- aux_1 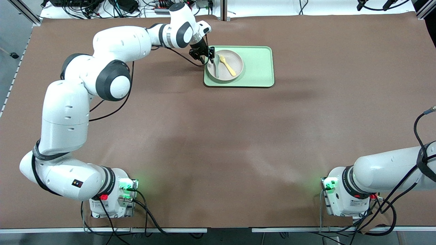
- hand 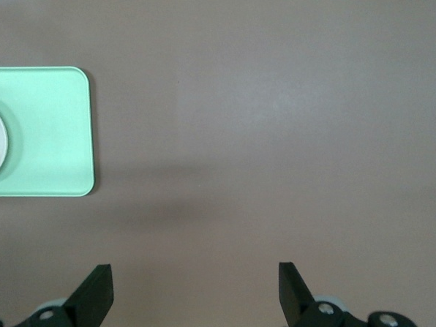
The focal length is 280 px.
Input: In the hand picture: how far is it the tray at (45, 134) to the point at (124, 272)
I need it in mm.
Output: 342 millimeters
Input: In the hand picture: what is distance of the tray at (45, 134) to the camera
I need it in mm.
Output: 583 millimeters
